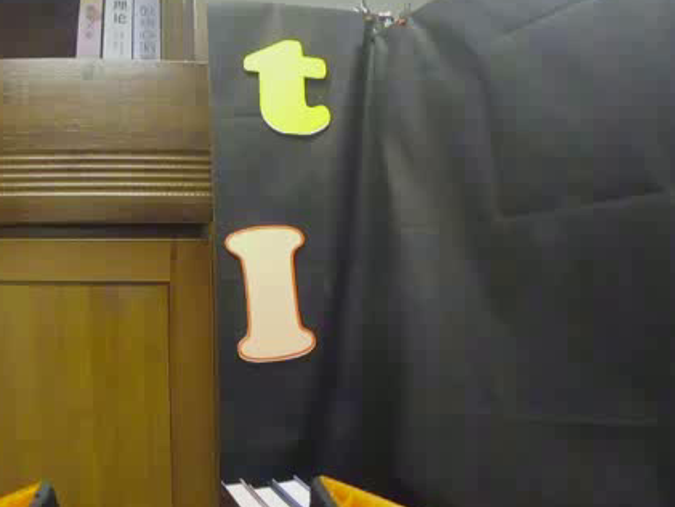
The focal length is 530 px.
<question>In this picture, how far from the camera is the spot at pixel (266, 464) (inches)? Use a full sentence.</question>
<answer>The spot at pixel (266, 464) lies at roughly 44.4 inches from the camera.</answer>
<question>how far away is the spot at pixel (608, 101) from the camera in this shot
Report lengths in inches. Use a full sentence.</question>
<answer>The spot at pixel (608, 101) appears at a camera distance of 25.4 inches.</answer>
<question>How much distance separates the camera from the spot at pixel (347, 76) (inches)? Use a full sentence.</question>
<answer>The spot at pixel (347, 76) appears at a camera distance of 45.9 inches.</answer>
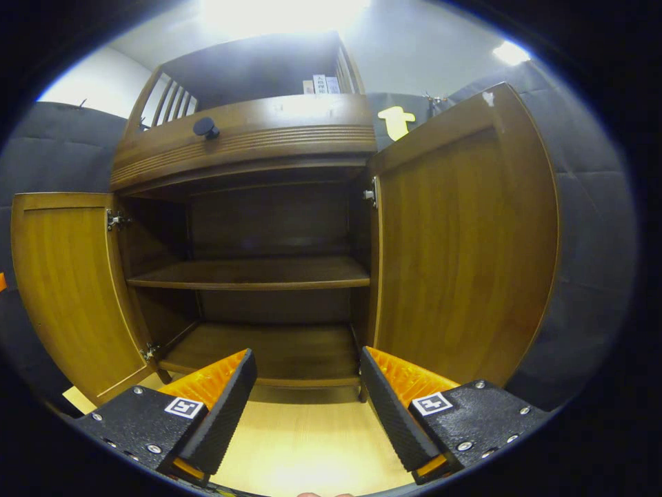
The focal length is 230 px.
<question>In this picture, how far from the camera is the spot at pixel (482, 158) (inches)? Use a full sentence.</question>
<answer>The spot at pixel (482, 158) lies at roughly 4.5 inches from the camera.</answer>
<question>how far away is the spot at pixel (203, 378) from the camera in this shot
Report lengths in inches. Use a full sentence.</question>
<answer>The spot at pixel (203, 378) appears at a camera distance of 3.5 inches.</answer>
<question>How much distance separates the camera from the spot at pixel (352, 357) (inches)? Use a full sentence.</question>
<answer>The spot at pixel (352, 357) appears at a camera distance of 19.8 inches.</answer>
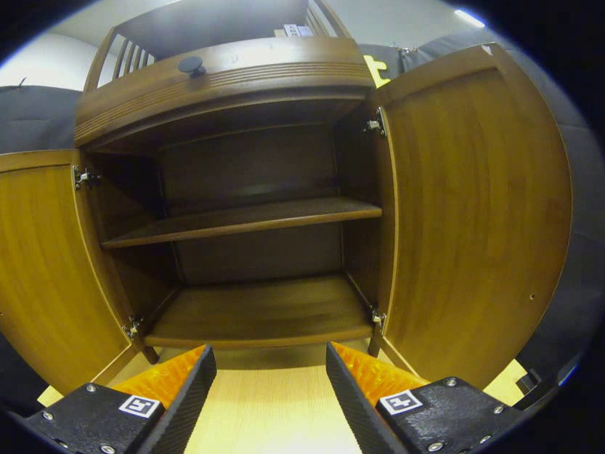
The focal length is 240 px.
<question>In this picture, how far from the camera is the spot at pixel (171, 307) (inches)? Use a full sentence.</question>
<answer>The spot at pixel (171, 307) lies at roughly 21.5 inches from the camera.</answer>
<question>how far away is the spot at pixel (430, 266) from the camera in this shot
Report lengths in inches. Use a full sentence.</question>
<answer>The spot at pixel (430, 266) appears at a camera distance of 10.5 inches.</answer>
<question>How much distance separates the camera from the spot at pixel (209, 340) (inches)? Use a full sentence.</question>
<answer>The spot at pixel (209, 340) appears at a camera distance of 16.2 inches.</answer>
